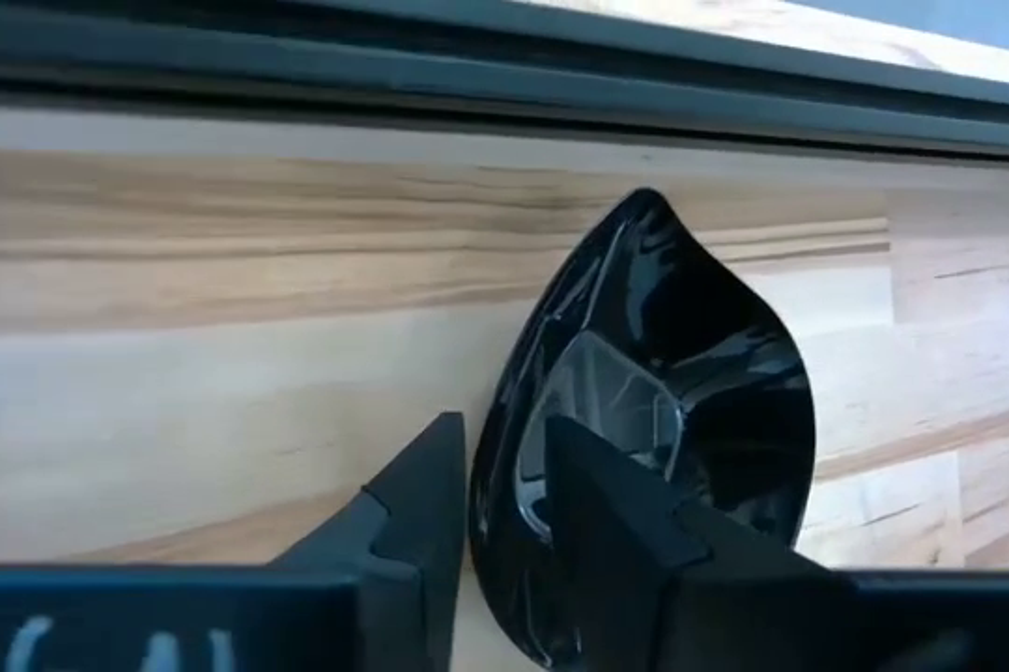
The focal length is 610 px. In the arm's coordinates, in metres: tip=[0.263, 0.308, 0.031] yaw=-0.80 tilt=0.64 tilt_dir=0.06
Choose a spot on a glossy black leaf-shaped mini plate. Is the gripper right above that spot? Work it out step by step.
Glossy black leaf-shaped mini plate: pixel (662, 404)
Going straight down, the gripper lands at: (510, 446)
Offset right in the picture ≈ 0.046 m
Offset up in the picture ≈ 0.007 m
Picture right, in the arm's axes = (cos(yaw), sin(yaw)) = (cos(-0.80), sin(-0.80)) = (0.697, -0.717)
Picture up, in the arm's axes = (-sin(yaw), cos(yaw)) = (0.717, 0.697)
Move = offset right · picture right + offset up · picture up = 0.046 · (0.697, -0.717) + 0.007 · (0.717, 0.697) = (0.037, -0.028) m
Target = tip + move = (0.263, 0.308) + (0.037, -0.028) = (0.300, 0.280) m
Length of the move = √(0.037² + (-0.028)²) = 0.046 m
Lined up (within 0.02 m)? 0.046 ≥ 0.02, so no
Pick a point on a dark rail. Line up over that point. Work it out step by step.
Dark rail: pixel (456, 84)
Going straight down, the gripper lands at: (510, 446)
Offset right in the picture ≈ -0.012 m
Offset up in the picture ≈ 0.066 m
Picture right, in the arm's axes = (cos(yaw), sin(yaw)) = (cos(-0.80), sin(-0.80)) = (0.697, -0.717)
Picture up, in the arm's axes = (-sin(yaw), cos(yaw)) = (0.717, 0.697)
Move = offset right · picture right + offset up · picture up = -0.012 · (0.697, -0.717) + 0.066 · (0.717, 0.697) = (0.039, 0.055) m
Target = tip + move = (0.263, 0.308) + (0.039, 0.055) = (0.302, 0.363) m
Length of the move = √(0.039² + 0.055²) = 0.067 m
Lined up before moving (within 0.02 m)? 0.067 ≥ 0.02, so no
